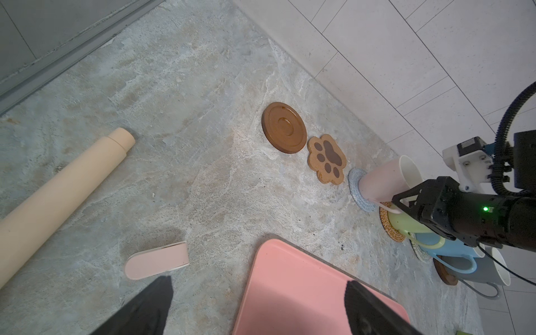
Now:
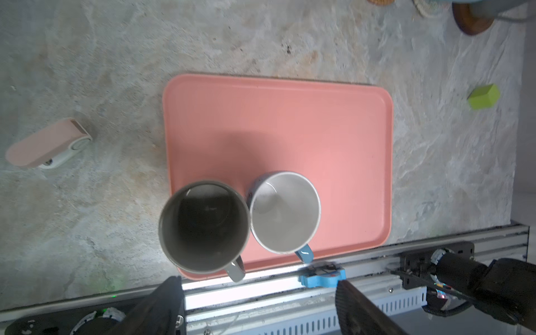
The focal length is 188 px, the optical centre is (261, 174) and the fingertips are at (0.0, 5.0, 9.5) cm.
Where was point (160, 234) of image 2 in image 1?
out of view
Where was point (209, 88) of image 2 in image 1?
[287, 255]
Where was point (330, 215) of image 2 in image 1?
out of view
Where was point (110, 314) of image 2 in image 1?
out of view
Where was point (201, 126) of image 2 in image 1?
[273, 286]
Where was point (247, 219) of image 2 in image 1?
out of view
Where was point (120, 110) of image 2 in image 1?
[218, 246]
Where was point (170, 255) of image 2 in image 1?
out of view
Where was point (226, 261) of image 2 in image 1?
out of view
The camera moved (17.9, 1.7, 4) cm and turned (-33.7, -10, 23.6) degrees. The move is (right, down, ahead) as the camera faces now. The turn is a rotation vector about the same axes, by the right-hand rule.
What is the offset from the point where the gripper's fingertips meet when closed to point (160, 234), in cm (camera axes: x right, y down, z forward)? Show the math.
Match in image 1: out of view, so can't triangulate
Estimated depth ≈ 15.9 cm
Right of the camera ≈ -8.5 cm
Down from the camera ≈ 4.7 cm
From the fingertips = (right, down, depth) - fingertips = (-8.5, 4.7, 15.9) - (0.0, 5.0, 9.5) = (-8.5, -0.3, 6.4) cm
Between the fingers? no
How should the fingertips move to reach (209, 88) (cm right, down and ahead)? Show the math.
Match in image 1: (287, 255)
Lens distortion: small
Without the rotation = (287, 255) rotated by (33.7, 10, -23.6) degrees = (327, 119)
Shift in x = 327 - 209 = 118 px
Pixels from centre = 327 - 261 = 66 px
Depth = (focal length × move right - pixels from centre × move ahead) / shift = (188 × 17.9 - 66 × 4) / 118 = (3365.2 - 264) / 118 = 3101.2 / 118 = 26.3 cm
Right of the camera ≈ -7.3 cm
Down from the camera ≈ -11.3 cm
From the fingertips = (right, down, depth) - fingertips = (-7.3, -11.3, 26.3) - (0.0, 5.0, 9.5) = (-7.3, -16.3, 16.8) cm
Between the fingers? no
